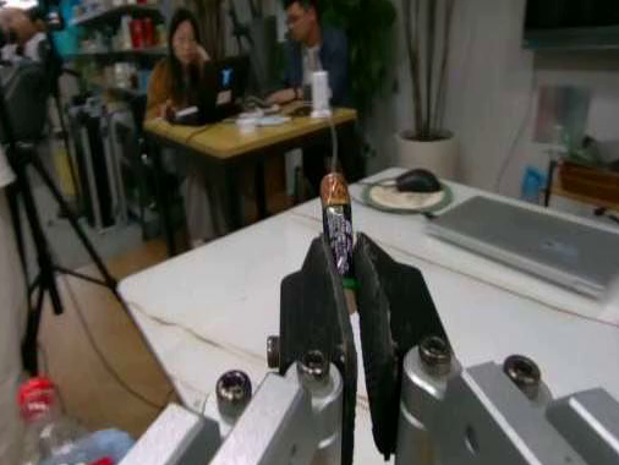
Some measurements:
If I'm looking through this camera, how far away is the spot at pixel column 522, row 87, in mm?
The spot at pixel column 522, row 87 lies at roughly 2378 millimetres from the camera.
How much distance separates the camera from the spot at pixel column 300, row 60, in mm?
The estimated depth of the spot at pixel column 300, row 60 from the camera is 2511 millimetres.
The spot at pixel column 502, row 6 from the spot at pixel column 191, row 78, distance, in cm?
The direct distance between the spot at pixel column 502, row 6 and the spot at pixel column 191, row 78 works out to 188.0 centimetres.
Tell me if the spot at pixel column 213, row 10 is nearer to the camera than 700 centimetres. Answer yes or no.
yes
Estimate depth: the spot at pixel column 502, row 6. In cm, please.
From the lens, the spot at pixel column 502, row 6 is about 239.2 centimetres away.
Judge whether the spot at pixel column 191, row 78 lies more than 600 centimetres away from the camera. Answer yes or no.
no
